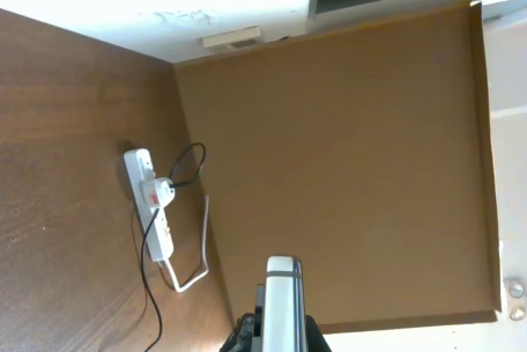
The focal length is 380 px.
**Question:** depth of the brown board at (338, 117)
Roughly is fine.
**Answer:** 982 mm.

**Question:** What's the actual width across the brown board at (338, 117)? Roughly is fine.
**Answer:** 771 mm.

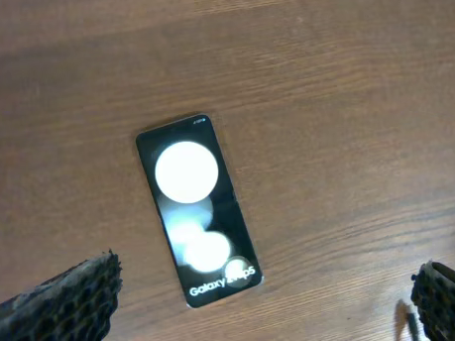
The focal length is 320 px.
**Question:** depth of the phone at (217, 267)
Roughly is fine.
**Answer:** 288 mm.

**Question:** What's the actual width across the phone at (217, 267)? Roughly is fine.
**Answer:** 69 mm.

